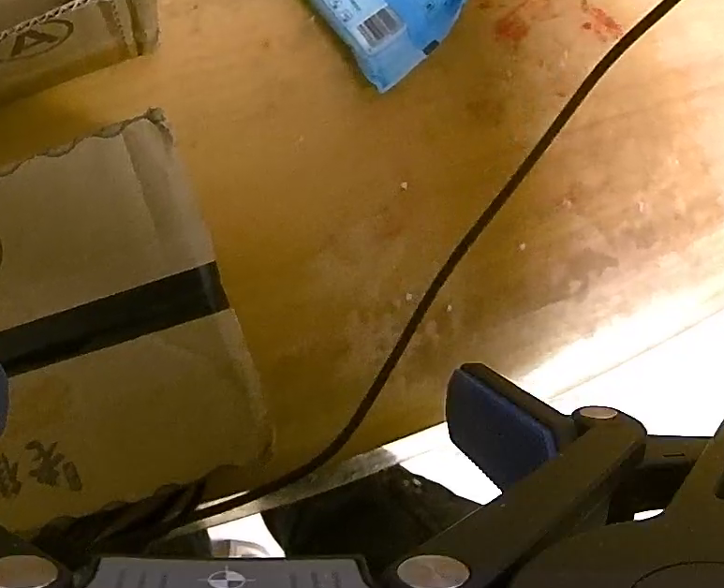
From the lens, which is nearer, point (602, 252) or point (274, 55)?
point (274, 55)

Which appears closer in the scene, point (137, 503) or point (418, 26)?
point (137, 503)

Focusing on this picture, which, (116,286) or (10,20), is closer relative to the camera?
(116,286)

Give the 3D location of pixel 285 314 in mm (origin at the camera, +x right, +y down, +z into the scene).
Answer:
(-36, 10, 329)

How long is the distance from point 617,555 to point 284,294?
0.271 m

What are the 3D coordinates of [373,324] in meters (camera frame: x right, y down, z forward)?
(0.006, 0.015, 0.341)

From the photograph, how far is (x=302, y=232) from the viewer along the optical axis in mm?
330

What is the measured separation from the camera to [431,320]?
0.348m

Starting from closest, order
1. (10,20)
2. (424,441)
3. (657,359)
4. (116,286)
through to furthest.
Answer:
(116,286) < (10,20) < (424,441) < (657,359)

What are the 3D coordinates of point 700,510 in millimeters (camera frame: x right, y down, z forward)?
(41, 27, 74)

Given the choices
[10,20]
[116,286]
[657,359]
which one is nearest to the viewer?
[116,286]

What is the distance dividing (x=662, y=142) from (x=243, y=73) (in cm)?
24.7

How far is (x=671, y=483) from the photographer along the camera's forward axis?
95 mm

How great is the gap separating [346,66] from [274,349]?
142mm

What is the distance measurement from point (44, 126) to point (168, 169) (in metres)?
0.112

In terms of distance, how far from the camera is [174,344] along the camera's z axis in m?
0.234

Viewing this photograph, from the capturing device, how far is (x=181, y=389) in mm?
236

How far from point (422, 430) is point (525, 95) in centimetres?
18.2

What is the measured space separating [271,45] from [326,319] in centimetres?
13.6

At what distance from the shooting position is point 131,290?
22.9 cm

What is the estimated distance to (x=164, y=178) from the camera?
229 millimetres

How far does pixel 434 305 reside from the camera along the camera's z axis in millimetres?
348

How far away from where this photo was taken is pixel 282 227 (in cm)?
32.7
